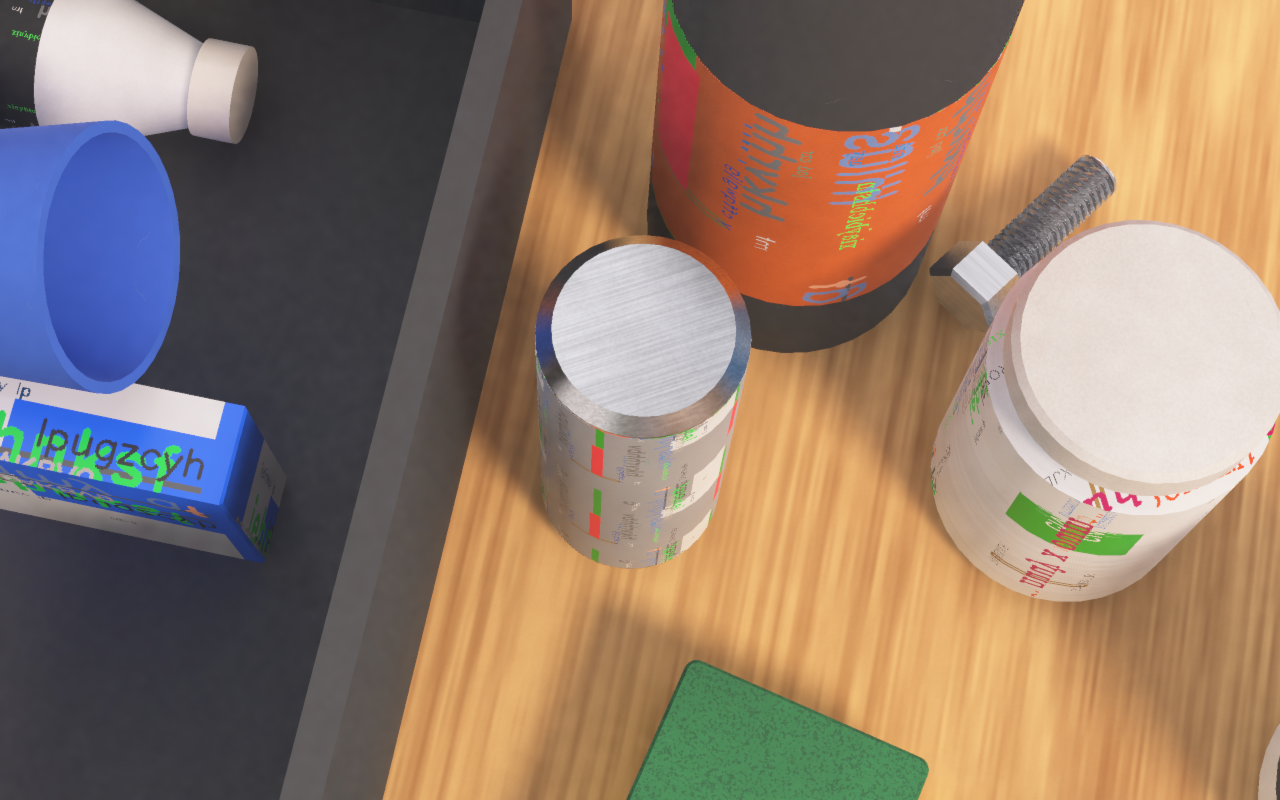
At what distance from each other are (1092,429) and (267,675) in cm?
24.9

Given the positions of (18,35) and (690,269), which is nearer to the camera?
(690,269)

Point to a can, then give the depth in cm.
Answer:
(637, 396), 52.8 cm

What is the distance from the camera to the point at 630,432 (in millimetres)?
528

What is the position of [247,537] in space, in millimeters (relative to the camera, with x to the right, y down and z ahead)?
(-110, 38, 614)

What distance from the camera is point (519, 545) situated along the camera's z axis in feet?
2.144

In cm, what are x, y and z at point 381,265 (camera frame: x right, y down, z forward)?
(-8.0, -4.2, 67.8)

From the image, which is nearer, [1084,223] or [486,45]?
[486,45]

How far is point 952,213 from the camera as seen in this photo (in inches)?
27.27

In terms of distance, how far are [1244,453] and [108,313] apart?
29.6 cm

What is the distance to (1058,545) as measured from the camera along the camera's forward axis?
59.6 cm

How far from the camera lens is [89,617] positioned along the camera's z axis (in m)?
0.640

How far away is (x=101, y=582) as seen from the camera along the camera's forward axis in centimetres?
64.3

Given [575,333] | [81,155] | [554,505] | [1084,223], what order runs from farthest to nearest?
[1084,223]
[554,505]
[81,155]
[575,333]

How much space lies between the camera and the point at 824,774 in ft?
1.958

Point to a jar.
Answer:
[1108, 409]

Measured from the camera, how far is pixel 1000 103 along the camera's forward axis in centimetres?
70.6

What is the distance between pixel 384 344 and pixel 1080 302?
22.1 cm

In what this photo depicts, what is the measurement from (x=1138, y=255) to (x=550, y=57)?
202 millimetres
